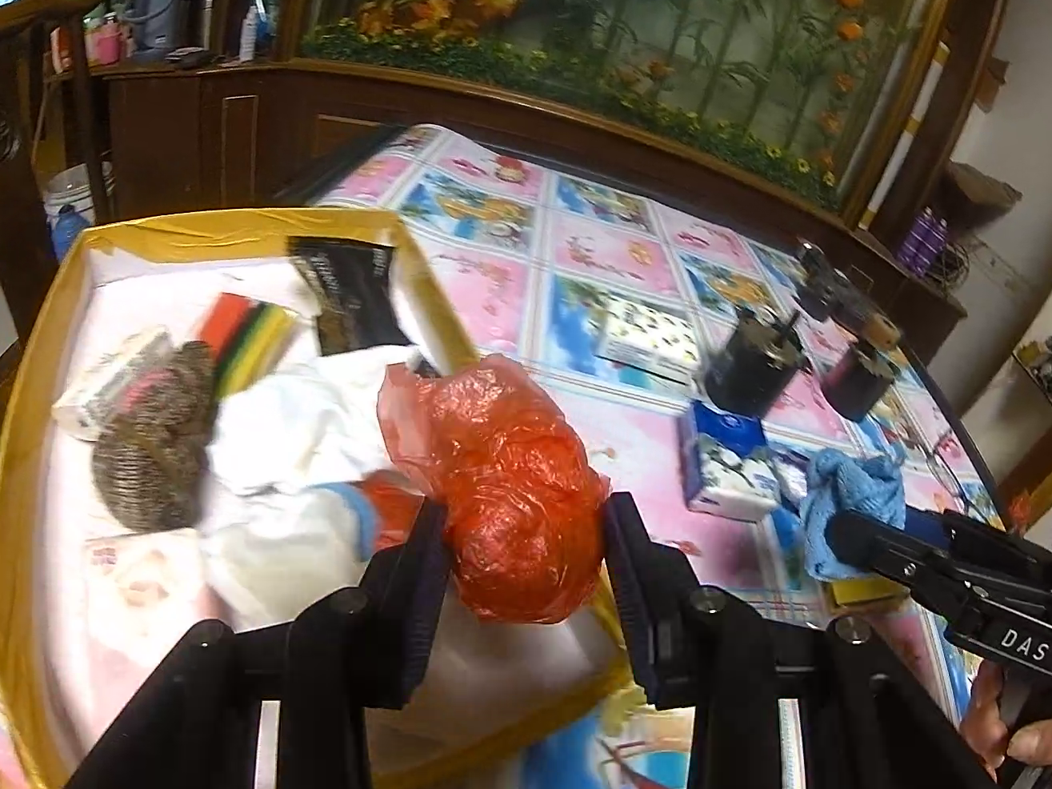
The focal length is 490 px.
Operator: Looking at this photo's reflection in a mirror, which side of the picture is the black packet at (348, 298) on, left or right?
Robot: Right
Operator: Would a gripper starting at the right edge of the image have less or more risk of hitting the white cloth at (300, 438) than one at the left edge?
Robot: Less
